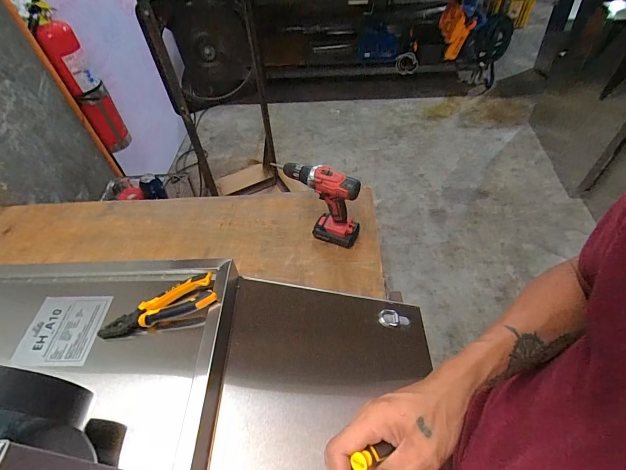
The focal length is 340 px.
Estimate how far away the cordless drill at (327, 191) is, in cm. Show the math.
Edge pixels: (272, 163), (351, 247)
True size parallel to the image plane ≈ 28.3 cm
Size in the image = √((351 − 272)² + (247 − 163)²) = 115 px
Distance = focal length × true size / size in the image = 340 × 28.3 / 115 = 83.7 cm
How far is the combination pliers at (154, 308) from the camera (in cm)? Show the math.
Edge pixels: (97, 333), (212, 288)
True size parallel to the image plane ≈ 17.3 cm
Size in the image = √((212 − 97)² + (333 − 288)²) = 123 px
Distance = focal length × true size / size in the image = 340 × 17.3 / 123 = 47.8 cm
